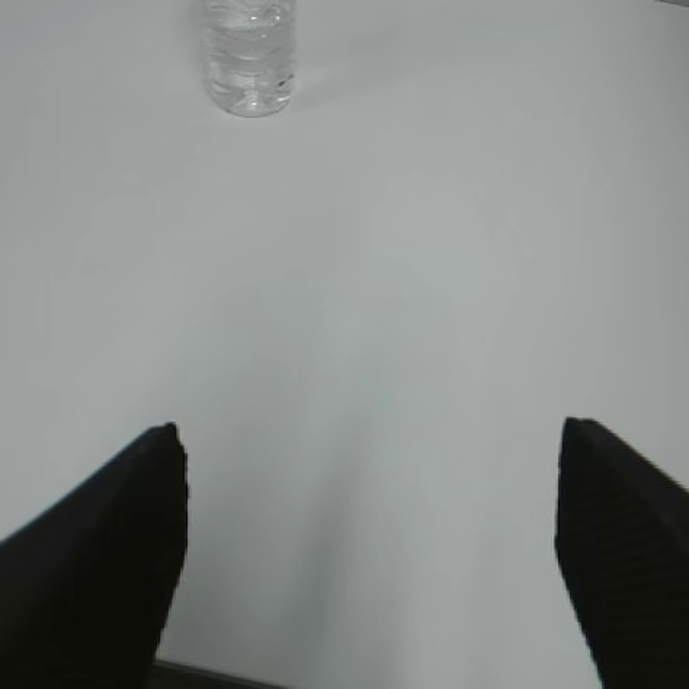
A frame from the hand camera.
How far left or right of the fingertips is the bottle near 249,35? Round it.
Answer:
0.07 m to the left
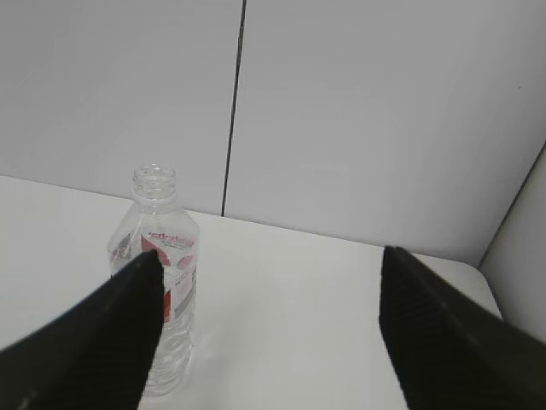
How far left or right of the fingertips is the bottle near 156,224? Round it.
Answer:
0.08 m to the left
